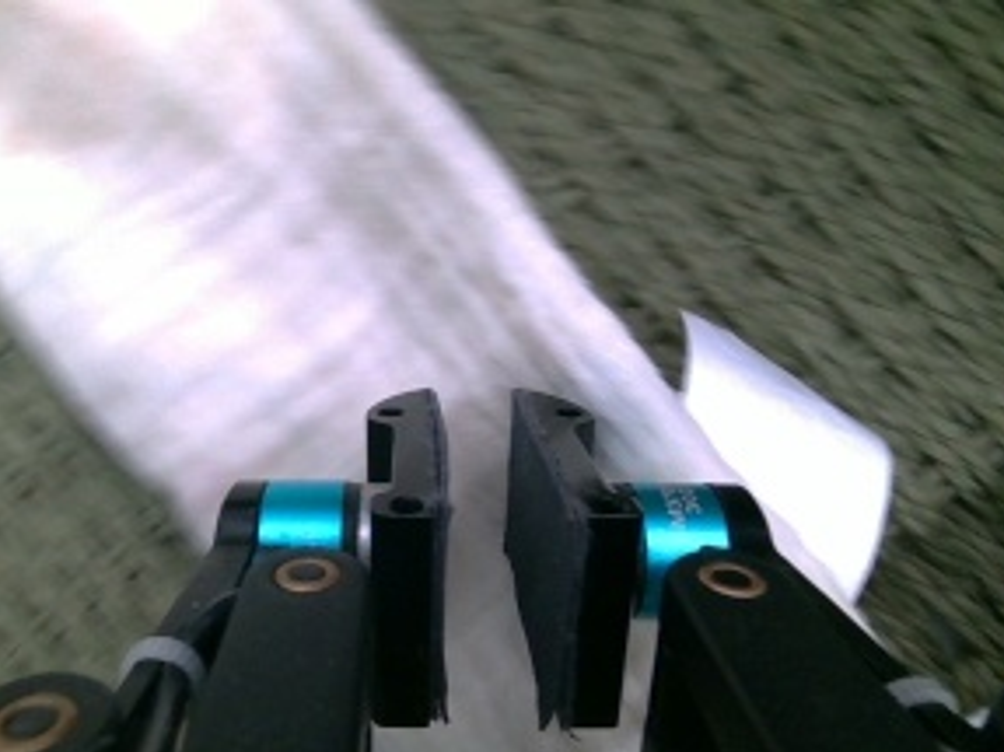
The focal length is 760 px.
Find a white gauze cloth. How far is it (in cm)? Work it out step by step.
Position in the image: (232, 211)
Edges: (138, 470), (504, 176)
Apparent size = √((504 − 138)² + (470 − 176)²) = 469 px
Real size ≈ 8.3 cm
Distance from the camera = focal length × real size / apparent size = 760 × 8.3 / 469 = 13.4 cm
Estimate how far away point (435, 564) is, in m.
0.08
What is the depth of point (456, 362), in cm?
13.2
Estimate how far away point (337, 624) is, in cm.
6.3
